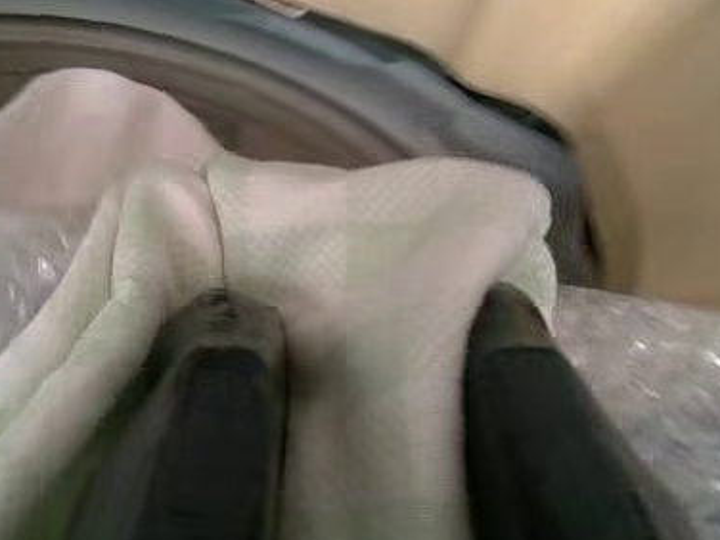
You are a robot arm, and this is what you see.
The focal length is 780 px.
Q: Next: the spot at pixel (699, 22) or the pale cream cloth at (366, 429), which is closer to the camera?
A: the pale cream cloth at (366, 429)
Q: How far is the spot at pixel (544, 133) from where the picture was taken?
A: 40.1 cm
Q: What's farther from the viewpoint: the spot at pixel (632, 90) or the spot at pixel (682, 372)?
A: the spot at pixel (632, 90)
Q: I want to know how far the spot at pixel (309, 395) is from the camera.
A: 8.0 cm
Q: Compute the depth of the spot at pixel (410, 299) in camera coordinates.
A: 8.1 cm
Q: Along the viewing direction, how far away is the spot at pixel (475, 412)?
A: 6.7 cm
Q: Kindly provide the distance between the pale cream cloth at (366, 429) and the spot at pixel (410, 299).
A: 1.5 cm
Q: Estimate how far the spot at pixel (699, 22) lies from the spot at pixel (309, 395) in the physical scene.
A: 30.6 cm
